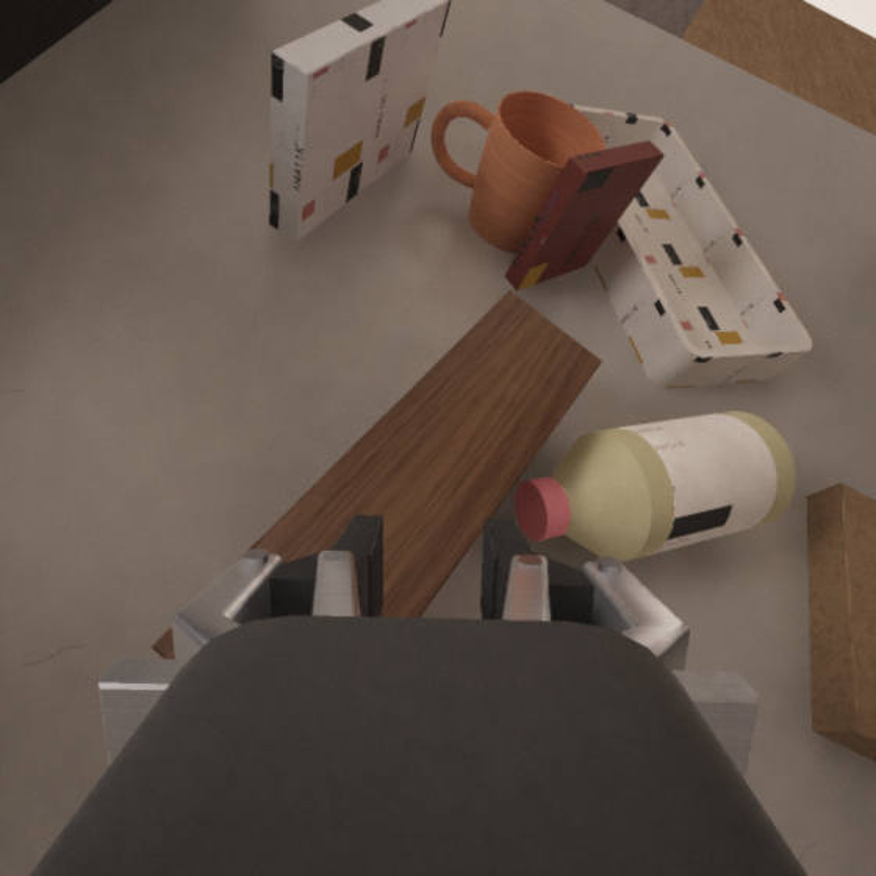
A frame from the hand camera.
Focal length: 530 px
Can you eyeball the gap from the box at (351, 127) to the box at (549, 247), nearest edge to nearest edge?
Approximately 12.1 centimeters
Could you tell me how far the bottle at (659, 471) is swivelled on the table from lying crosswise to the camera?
Approximately 16°
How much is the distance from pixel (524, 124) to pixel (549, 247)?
Approximately 10.6 centimeters
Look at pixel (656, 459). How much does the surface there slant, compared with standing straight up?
Approximately 83°
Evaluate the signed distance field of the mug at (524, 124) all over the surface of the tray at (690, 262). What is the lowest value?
Approximately 2.7 centimeters
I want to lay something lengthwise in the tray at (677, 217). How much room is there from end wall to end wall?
Approximately 25.1 centimeters
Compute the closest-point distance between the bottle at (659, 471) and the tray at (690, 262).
Approximately 4.5 centimeters
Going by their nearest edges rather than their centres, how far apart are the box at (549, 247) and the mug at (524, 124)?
Approximately 0.6 centimeters
